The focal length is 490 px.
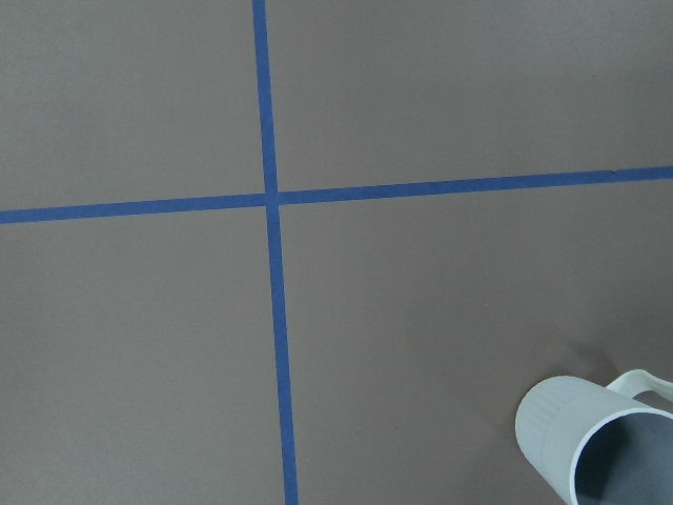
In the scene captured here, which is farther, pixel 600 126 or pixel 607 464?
pixel 600 126

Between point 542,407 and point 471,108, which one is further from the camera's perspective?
point 471,108

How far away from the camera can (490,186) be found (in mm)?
378

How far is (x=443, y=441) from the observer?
37.4cm

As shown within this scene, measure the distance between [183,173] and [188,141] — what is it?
0.081 feet

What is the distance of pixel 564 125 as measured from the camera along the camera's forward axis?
0.38m

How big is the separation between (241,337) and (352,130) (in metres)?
0.18

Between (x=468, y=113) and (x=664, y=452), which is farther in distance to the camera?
(x=468, y=113)

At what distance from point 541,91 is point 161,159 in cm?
29.9

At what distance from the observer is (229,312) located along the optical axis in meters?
0.38

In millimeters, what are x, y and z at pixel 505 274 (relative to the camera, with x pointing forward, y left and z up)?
(377, -130, -14)

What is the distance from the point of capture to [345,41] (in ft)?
1.25

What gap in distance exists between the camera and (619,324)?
37.7 cm

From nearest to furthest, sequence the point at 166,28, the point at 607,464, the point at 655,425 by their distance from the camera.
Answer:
the point at 655,425, the point at 607,464, the point at 166,28

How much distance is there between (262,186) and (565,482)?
11.08 inches

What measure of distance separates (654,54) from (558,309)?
21.5 centimetres

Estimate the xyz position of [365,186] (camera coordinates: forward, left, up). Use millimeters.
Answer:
(378, -22, 53)

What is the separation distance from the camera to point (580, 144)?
38.0 cm

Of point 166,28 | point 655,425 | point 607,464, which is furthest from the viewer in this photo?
point 166,28

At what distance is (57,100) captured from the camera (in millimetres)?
378

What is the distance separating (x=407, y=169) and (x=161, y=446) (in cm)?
28.3

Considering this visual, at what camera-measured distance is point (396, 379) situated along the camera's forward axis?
0.37 meters

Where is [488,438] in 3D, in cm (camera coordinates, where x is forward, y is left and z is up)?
(37.4, -11.6, -14.0)
